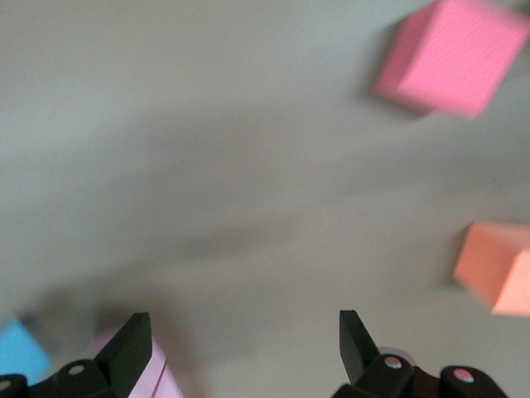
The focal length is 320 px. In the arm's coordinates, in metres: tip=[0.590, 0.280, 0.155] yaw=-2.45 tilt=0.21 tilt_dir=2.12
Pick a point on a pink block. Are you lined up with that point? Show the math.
Pink block: pixel (455, 49)
Going straight down, the gripper lands at: (259, 210)
Error right in the image ≈ 0.139 m
Error up in the image ≈ 0.137 m
Image right, in the arm's axes = (cos(yaw), sin(yaw)) = (cos(-2.45), sin(-2.45)) = (-0.770, -0.638)
Image up, in the arm's axes = (-sin(yaw), cos(yaw)) = (0.638, -0.770)
Move = error right · image right + error up · image up = 0.139 · (-0.770, -0.638) + 0.137 · (0.638, -0.770) = (-0.020, -0.194) m
New position = tip + move = (0.590, 0.280) + (-0.020, -0.194) = (0.570, 0.086) m
Distance to move = √((-0.020)² + (-0.194)²) = 0.195 m
Lined up (within 0.02 m)? 0.195 ≥ 0.02, so no
